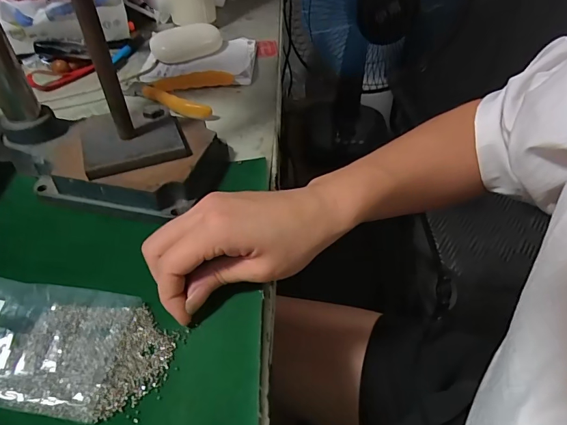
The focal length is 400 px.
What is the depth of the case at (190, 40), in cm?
53.2
